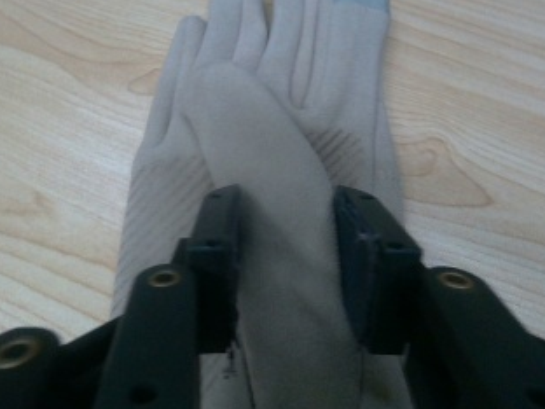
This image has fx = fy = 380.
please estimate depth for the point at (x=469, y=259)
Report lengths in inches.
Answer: It's 5 inches away.
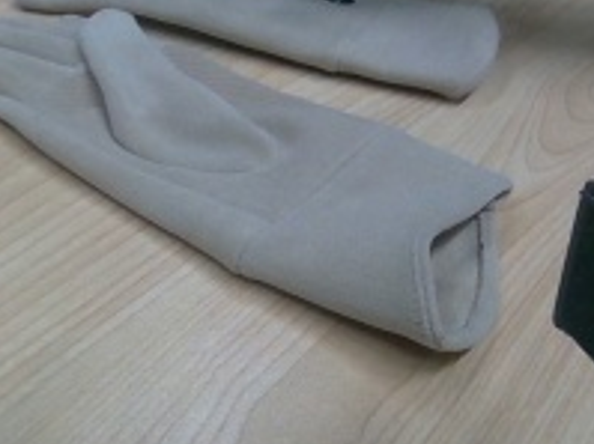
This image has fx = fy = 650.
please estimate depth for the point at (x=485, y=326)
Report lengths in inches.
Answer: It's 7 inches away.
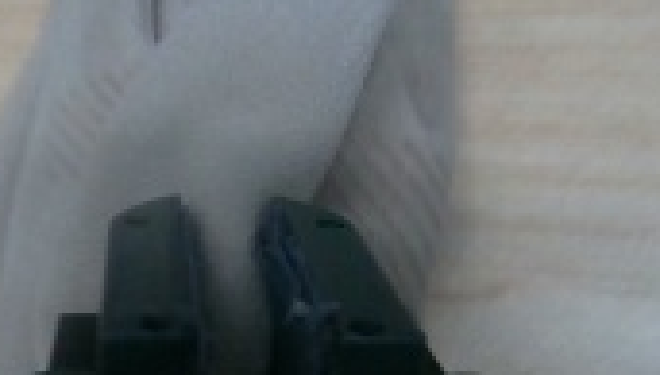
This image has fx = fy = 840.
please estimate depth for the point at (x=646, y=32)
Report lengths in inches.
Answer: It's 6 inches away.
